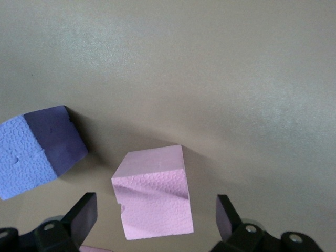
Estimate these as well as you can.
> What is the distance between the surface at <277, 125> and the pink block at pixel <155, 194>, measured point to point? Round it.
14 cm.
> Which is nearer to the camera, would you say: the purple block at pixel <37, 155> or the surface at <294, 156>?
The purple block at pixel <37, 155>.
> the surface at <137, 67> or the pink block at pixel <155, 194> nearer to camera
The pink block at pixel <155, 194>.
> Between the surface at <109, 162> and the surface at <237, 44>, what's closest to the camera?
The surface at <237, 44>.
